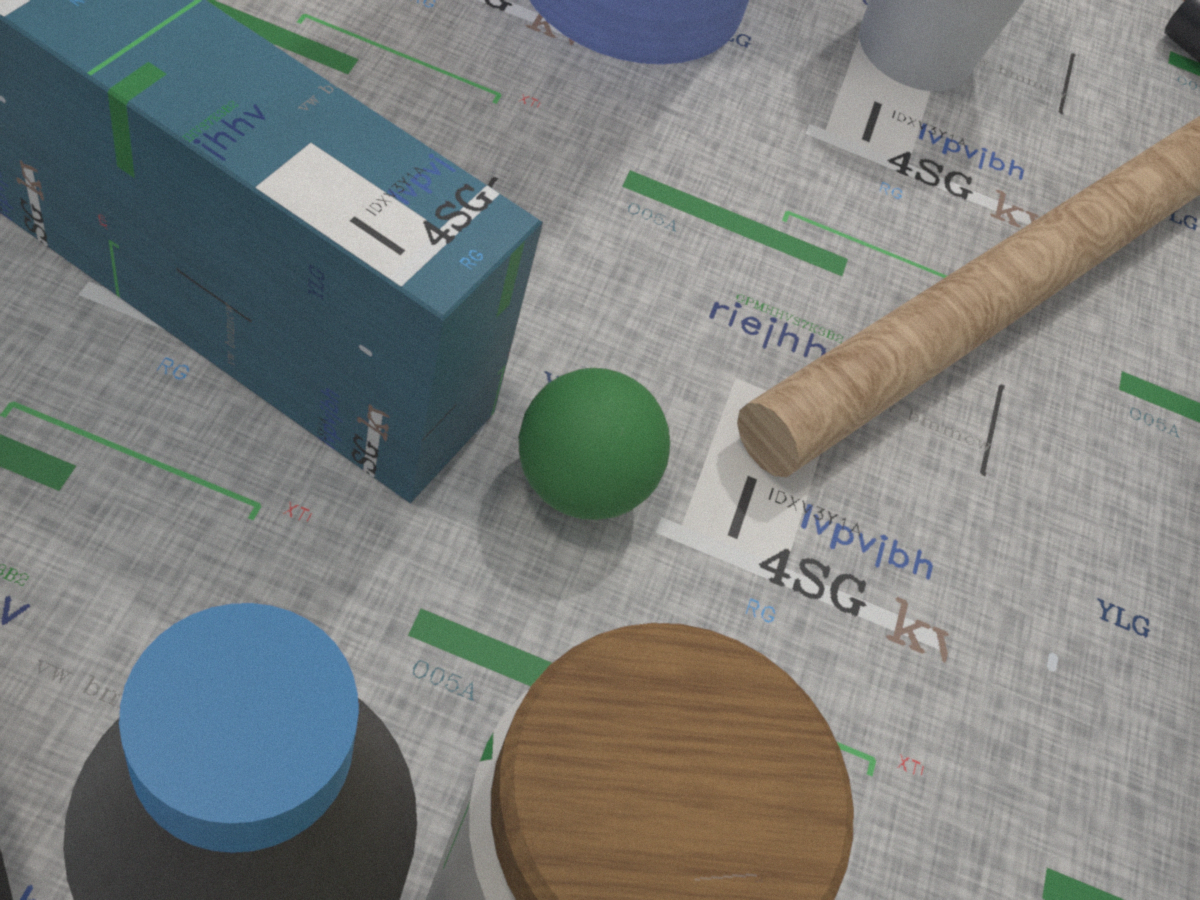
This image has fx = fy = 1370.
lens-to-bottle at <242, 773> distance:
17.4 centimetres.
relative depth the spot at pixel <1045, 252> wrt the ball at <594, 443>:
9.2 centimetres.
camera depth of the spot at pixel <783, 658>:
38.2 centimetres.
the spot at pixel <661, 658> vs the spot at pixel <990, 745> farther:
The spot at pixel <990, 745>.
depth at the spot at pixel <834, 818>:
22.1 centimetres.
